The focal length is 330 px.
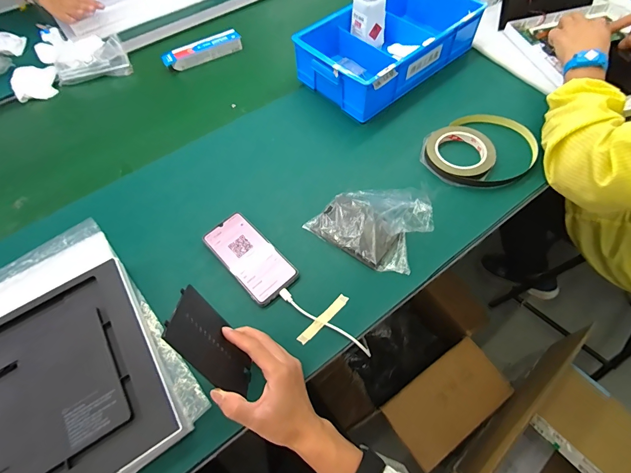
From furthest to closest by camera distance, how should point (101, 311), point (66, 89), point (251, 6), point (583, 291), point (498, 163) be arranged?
point (583, 291) → point (251, 6) → point (66, 89) → point (498, 163) → point (101, 311)

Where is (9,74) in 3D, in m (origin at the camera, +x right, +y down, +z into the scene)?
(-0.660, -0.349, 0.720)

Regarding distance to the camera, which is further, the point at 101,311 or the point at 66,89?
the point at 66,89

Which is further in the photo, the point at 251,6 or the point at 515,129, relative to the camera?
the point at 251,6

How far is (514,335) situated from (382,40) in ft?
3.28

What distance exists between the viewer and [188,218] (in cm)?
54.3

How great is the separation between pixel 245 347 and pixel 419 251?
27.8cm

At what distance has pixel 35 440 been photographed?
0.37m

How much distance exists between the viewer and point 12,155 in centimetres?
64.8

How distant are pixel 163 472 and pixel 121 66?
79.9 centimetres

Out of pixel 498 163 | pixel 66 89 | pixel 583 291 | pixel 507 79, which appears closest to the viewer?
pixel 498 163

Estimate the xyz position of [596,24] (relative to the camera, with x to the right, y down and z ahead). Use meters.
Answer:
(0.493, -0.372, 0.587)

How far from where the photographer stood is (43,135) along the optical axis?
67.4 cm

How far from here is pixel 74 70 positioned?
73.5 centimetres

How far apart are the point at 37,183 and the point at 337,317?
0.59 metres

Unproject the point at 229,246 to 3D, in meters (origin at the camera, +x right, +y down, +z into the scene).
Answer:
(-0.128, 0.014, 0.497)

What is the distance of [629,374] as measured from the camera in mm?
1140

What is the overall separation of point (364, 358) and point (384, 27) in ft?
2.64

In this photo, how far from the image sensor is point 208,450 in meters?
0.38

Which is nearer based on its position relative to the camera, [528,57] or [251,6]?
[528,57]

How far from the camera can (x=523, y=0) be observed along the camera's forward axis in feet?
2.25

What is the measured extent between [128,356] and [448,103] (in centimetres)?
67.6

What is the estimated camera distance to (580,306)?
116.0 centimetres
